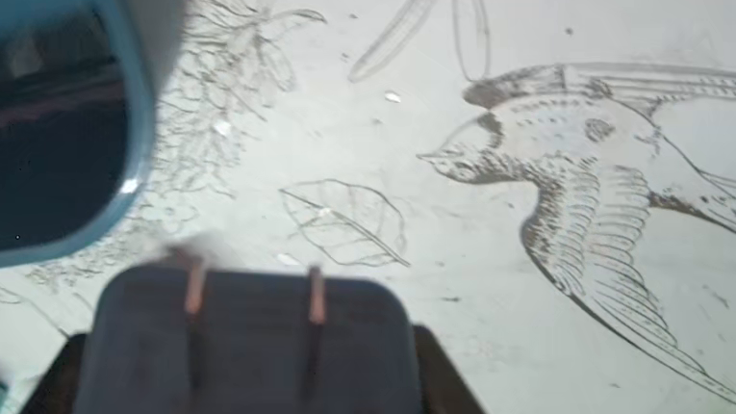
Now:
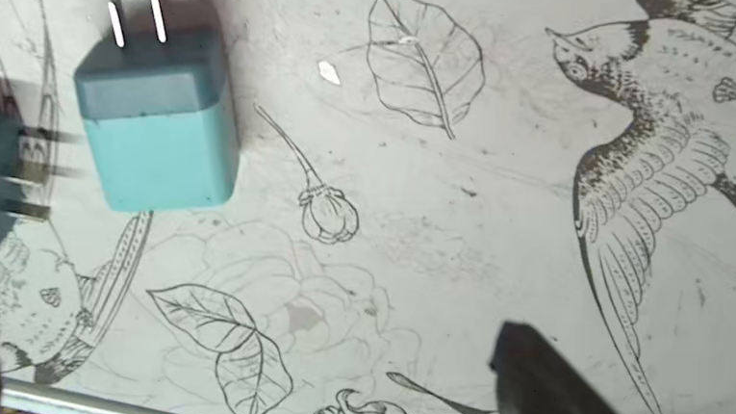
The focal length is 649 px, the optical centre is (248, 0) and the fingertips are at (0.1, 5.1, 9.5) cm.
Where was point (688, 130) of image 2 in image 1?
[591, 174]
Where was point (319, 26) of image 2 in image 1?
[259, 232]
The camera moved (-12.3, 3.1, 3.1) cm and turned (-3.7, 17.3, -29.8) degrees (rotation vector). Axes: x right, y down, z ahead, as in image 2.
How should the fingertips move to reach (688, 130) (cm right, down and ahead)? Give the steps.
In image 1: (591, 174)
Lens distortion: small
With the camera's turn undone = (591, 174) rotated by (3.7, -17.3, 29.8) degrees = (268, 204)
Shift in x = 268 - 688 = -420 px
Pixels from centre = 268 - 248 = 20 px
Depth = (focal length * move right - pixels from centre * move ahead) / shift = (649 * (-12.3) - 20 * 3.1) / (-420) = (-7982.7 - 62) / (-420) = -8044.7 / (-420) = 19.2 cm
Right of the camera: about 13.1 cm
Down from the camera: about 3.6 cm
Offset = (right, down, depth) - fingertips = (13.1, 3.6, 19.2) - (0.1, 5.1, 9.5) = (13.0, -1.5, 9.7) cm
Would the fingertips close on that exact spot? no
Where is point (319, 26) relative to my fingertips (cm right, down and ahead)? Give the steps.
In image 1: (259, 232)
Lens distortion: small
With the camera's turn undone = (259, 232) rotated by (3.7, -17.3, 29.8) degrees = (-46, 123)
Shift in x = -46 - 319 = -365 px
Pixels from centre = -46 - 248 = -294 px
Depth = (focal length * move right - pixels from centre * move ahead) / shift = (649 * (-12.3) - (-294) * 3.1) / (-365) = (-7982.7 - (-911.4)) / (-365) = -7071.3 / (-365) = 19.4 cm
Right of the camera = (x - centre x) * depth / focal length = (319 - 248) * 19.4 / 649 = 2.1 cm
Down from the camera = (y - centre y) * depth / focal length = (26 - 0) * 19.4 / 649 = 0.8 cm
Offset = (right, down, depth) - fingertips = (2.1, 0.8, 19.4) - (0.1, 5.1, 9.5) = (2.0, -4.3, 9.9) cm
Would the fingertips close on that exact spot? no
